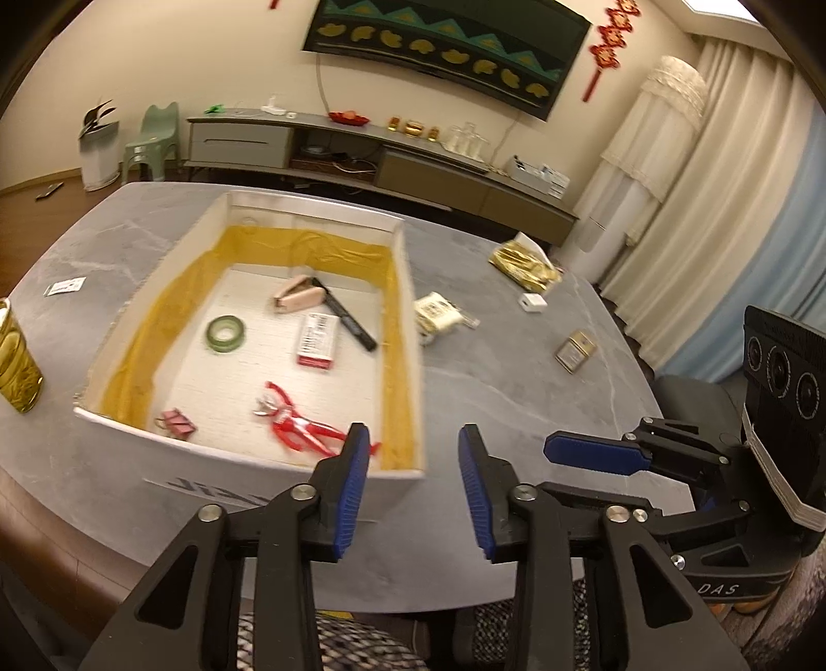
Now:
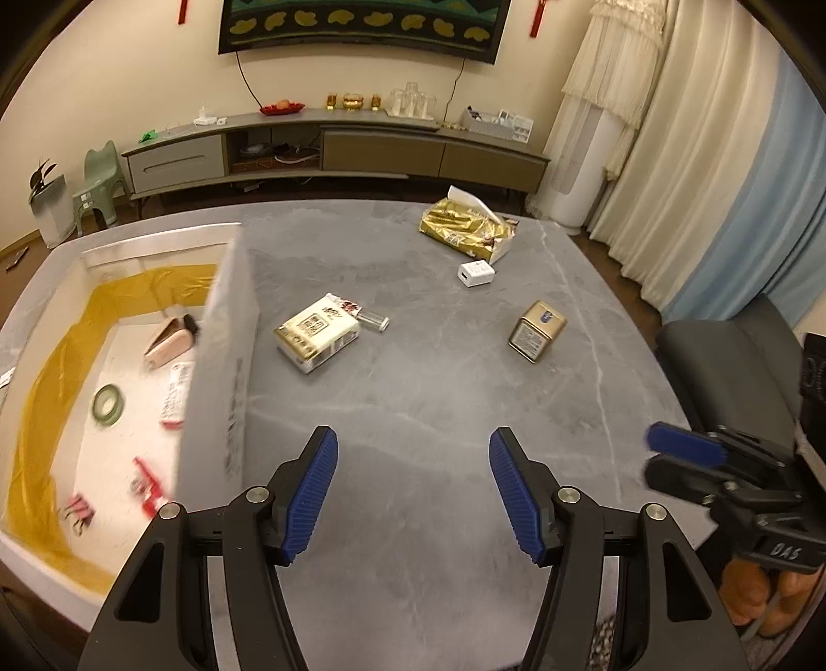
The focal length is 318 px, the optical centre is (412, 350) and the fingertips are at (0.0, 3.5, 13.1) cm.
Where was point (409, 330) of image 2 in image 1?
[490, 332]
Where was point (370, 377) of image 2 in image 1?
[468, 358]
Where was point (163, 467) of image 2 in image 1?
[298, 396]
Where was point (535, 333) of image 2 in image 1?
[577, 351]
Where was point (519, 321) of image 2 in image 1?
[566, 341]
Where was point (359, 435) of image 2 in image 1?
[464, 394]
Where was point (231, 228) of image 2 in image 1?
[397, 221]
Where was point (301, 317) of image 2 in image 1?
[422, 302]
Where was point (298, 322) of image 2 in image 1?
[421, 306]
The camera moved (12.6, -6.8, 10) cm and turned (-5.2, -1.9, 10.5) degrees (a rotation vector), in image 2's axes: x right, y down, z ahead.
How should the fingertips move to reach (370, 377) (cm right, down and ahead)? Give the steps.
Match in image 1: (468, 358)
Lens distortion: small
With the camera's turn undone = (468, 358) rotated by (5.2, 1.9, -10.5) degrees = (477, 318)
Disparity in x = 477 - 370 = 107 px
Pixels from centre = 477 - 412 = 65 px
Depth = (focal length * move right - pixels from centre * move ahead) / disparity = (318 * 12.6 - 65 * 10) / 107 = (4006.8 - 650) / 107 = 3356.8 / 107 = 31.4 cm
Right of the camera = (x - centre x) * depth / focal length = (370 - 412) * 31.4 / 318 = -4.1 cm
Down from the camera = (y - centre y) * depth / focal length = (377 - 350) * 31.4 / 318 = 2.7 cm
From the fingertips = (right, down, depth) - fingertips = (-4.1, 2.7, 31.4) - (0.0, 3.5, 13.1) = (-4.1, -0.8, 18.3) cm
Is that point where the fingertips would close? no
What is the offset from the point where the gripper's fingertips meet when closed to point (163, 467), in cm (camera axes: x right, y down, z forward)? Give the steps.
Match in image 1: (298, 396)
Lens distortion: too large to triangulate
Depth: about 20.6 cm
Right of the camera: about -22.5 cm
Down from the camera: about 10.6 cm
From the fingertips = (right, down, depth) - fingertips = (-22.5, 10.6, 20.6) - (0.0, 3.5, 13.1) = (-22.5, 7.1, 7.5) cm
Is that point where the fingertips would close? no
